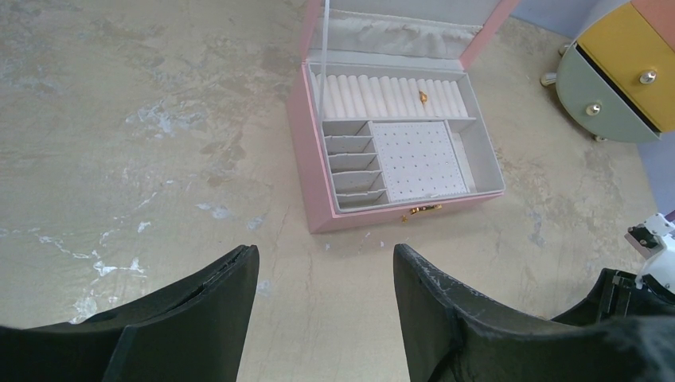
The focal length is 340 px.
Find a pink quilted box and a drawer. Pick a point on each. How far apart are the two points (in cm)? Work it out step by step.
Pink quilted box: pixel (397, 161), depth ≈ 37.6 cm
Drawer: pixel (584, 91), depth ≈ 58.1 cm
Offset across the image ≈ 38.2 cm
Depth offset = 58.1 − 37.6 = 20.5 cm
Distance = √(offset across the image² + depth offset²) = √(38.2² + 20.5²) = 43.4 cm
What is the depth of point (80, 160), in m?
0.328
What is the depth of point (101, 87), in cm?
35.5
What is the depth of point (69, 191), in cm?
31.8
